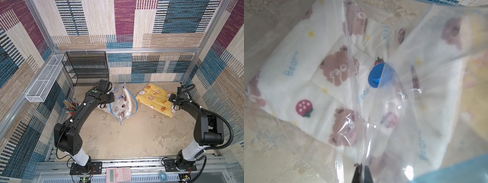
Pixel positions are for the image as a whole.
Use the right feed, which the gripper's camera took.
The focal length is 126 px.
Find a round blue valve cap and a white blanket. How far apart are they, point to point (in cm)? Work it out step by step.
Round blue valve cap: at (377, 76), depth ≈ 26.1 cm
White blanket: at (309, 84), depth ≈ 26.2 cm
Offset across the image ≈ 14.1 cm
Depth offset = 26.2 − 26.1 = 0.1 cm
Straight-line distance = √(offset across the image² + depth offset²) = √(14.1² + 0.1²) = 14.1 cm
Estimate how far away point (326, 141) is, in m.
0.266
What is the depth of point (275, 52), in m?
0.260
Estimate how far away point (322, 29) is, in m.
0.277
